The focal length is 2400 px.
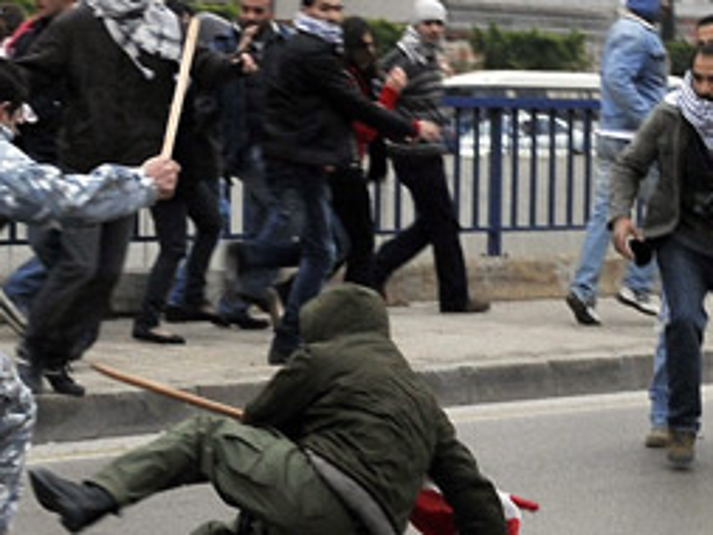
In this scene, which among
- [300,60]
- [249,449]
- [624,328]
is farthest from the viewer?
[624,328]

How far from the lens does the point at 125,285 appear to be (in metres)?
13.8

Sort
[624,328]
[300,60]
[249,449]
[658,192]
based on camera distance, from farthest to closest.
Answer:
[624,328], [300,60], [658,192], [249,449]

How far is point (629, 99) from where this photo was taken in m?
14.0

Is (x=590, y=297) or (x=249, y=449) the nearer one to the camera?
(x=249, y=449)

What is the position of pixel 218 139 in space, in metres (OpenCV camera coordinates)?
(-0.75, -0.70, 13.09)

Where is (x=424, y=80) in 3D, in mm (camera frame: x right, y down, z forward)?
(395, -1095, 14059)

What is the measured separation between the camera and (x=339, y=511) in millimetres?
7155

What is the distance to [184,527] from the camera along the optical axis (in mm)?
8292

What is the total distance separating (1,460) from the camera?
637 cm

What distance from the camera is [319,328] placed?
7.43 meters

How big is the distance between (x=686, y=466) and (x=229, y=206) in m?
5.40

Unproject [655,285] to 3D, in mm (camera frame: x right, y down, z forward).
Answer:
(1897, 116, 15374)

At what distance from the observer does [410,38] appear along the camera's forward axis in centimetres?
1409

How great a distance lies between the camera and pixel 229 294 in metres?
13.7

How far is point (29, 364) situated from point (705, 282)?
296cm

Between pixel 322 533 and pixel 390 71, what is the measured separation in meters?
7.23

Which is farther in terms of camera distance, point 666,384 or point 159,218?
point 159,218

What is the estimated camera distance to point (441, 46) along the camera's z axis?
1439cm

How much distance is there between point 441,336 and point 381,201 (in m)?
2.04

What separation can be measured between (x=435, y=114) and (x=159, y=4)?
3.31 metres

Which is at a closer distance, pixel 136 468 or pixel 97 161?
pixel 136 468

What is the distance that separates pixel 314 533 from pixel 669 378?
3.14 meters
